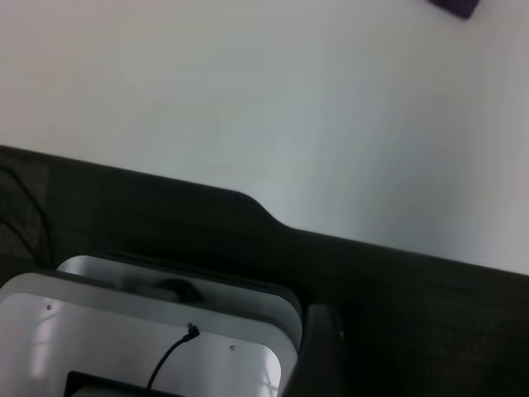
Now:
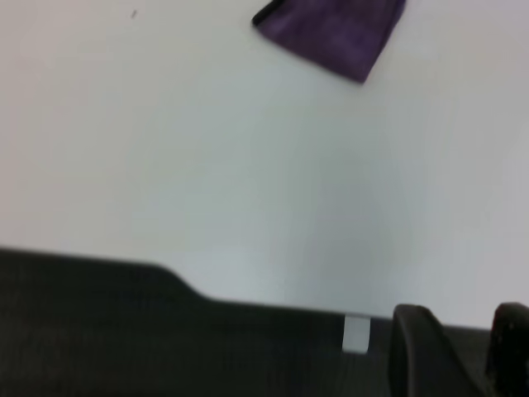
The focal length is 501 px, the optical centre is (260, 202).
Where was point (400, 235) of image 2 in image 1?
[479, 190]
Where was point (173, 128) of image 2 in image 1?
[258, 64]
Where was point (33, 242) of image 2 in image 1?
[132, 171]
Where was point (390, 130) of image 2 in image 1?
[490, 77]
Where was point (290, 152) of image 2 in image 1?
[377, 96]
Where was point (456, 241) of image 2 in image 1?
out of view
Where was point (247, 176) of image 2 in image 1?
[331, 120]
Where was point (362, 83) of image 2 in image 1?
[467, 19]
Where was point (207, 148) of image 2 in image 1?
[292, 87]
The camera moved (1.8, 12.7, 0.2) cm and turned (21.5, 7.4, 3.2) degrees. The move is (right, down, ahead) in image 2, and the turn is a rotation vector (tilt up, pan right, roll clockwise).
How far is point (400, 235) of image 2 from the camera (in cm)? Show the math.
In image 1: (479, 190)
Lens distortion: small
With the camera's turn undone = (479, 190) rotated by (-21.5, -7.4, -3.2) degrees = (420, 371)
Shift in y = 371 - 235 = 136 px
Pixels from centre = 371 - 202 = 169 px
Depth = (focal length * move down - pixels from centre * move ahead) / shift = (501 * 12.7 - 169 * 0.2) / 136 = (6362.7 - 33.8) / 136 = 6328.9 / 136 = 46.5 cm
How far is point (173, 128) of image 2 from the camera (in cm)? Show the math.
In image 1: (258, 64)
Lens distortion: small
With the camera's turn undone = (258, 64) rotated by (-21.5, -7.4, -3.2) degrees = (191, 257)
Shift in y = 257 - 128 = 129 px
Pixels from centre = 257 - 202 = 55 px
Depth = (focal length * move down - pixels from centre * move ahead) / shift = (501 * 12.7 - 55 * 0.2) / 129 = (6362.7 - 11) / 129 = 6351.7 / 129 = 49.2 cm
